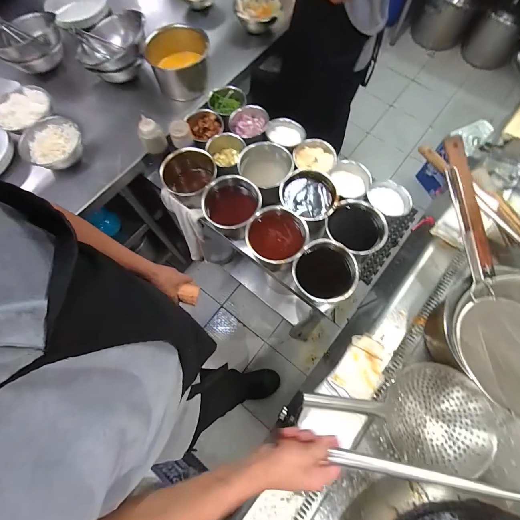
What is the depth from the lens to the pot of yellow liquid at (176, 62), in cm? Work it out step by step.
Opposite edges: (177, 23), (177, 101)
True size across the line of sight ≈ 25.4 cm
Size in the image = 101 - 23 = 78 px
Focal length ≈ 280 px
Distance = focal length × true size / size in the image = 280 × 25.4 / 78 = 91.2 cm
